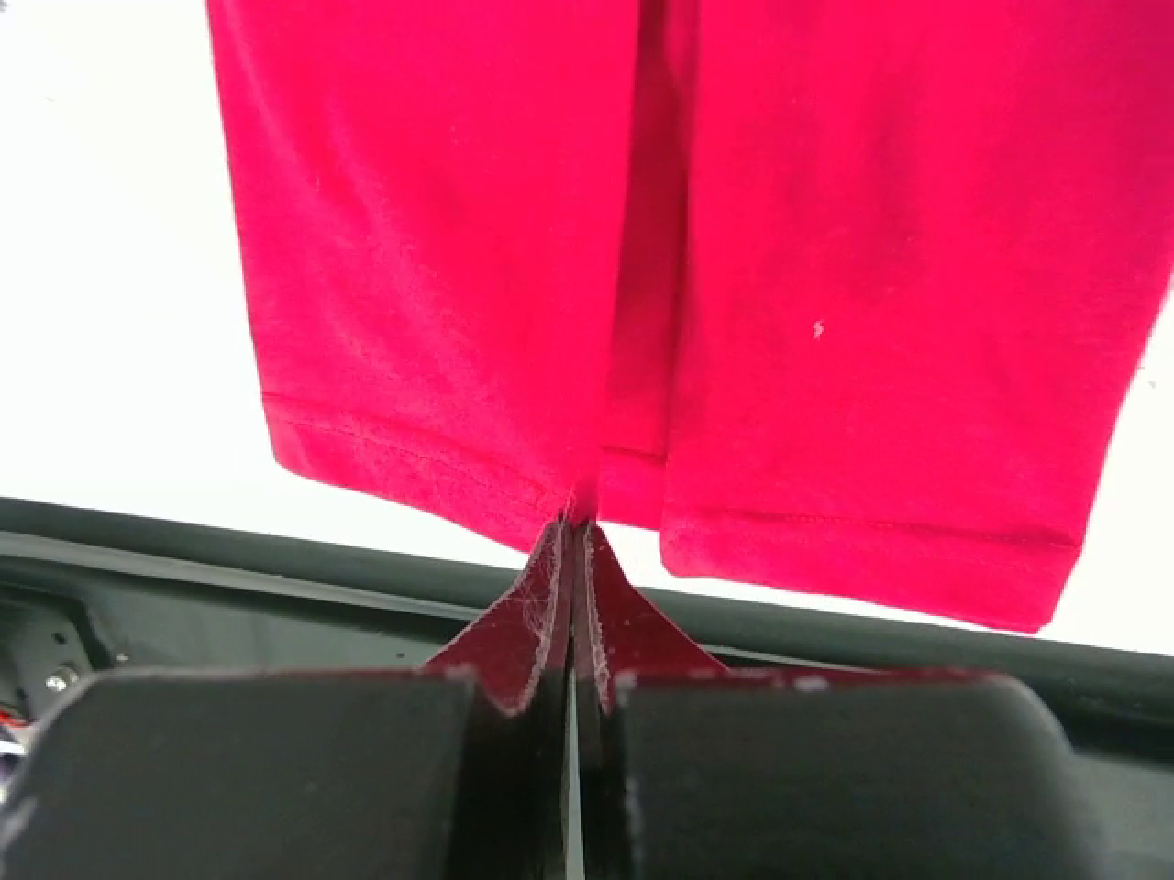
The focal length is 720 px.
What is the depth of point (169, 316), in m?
0.223
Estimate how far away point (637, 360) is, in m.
0.164
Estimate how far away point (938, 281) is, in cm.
15.4
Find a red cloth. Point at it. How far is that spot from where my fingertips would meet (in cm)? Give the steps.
Where the fingertips would meet: at (574, 542), depth ≈ 14.9 cm
Red cloth: at (804, 274), depth ≈ 15.8 cm
Forward = object depth - fingertip depth = 15.8 - 14.9 = 0.9 cm
Right of the fingertips ≈ 5.1 cm
Down from the fingertips ≈ -5.8 cm
Straight-line distance = √(forward² + right² + down²) = √(0.9² + 5.1² + (-5.8)²) = 7.8 cm
